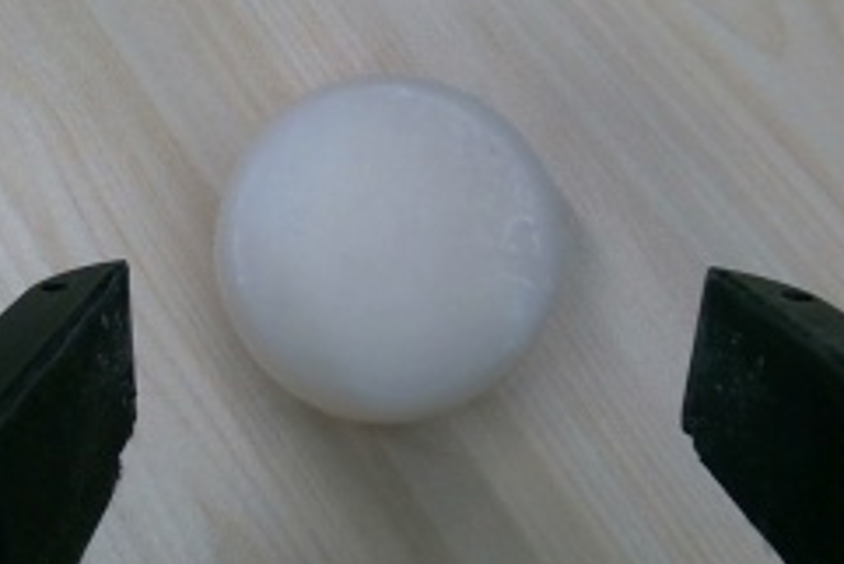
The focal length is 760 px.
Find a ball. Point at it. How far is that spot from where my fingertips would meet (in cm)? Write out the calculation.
Where the fingertips would meet: pixel (395, 292), depth ≈ 11.2 cm
Ball: pixel (390, 246), depth ≈ 13.7 cm
Forward = object depth - fingertip depth = 13.7 - 11.2 = 2.5 cm
Right of the fingertips ≈ 0.1 cm
Down from the fingertips ≈ -0.7 cm
Distance = sqrt(forward^2 + right^2 + down^2) = sqrt(2.5^2 + 0.1^2 + (-0.7)^2) = 2.6 cm
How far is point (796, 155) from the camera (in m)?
0.177
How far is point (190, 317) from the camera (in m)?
0.170
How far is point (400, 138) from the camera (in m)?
0.140
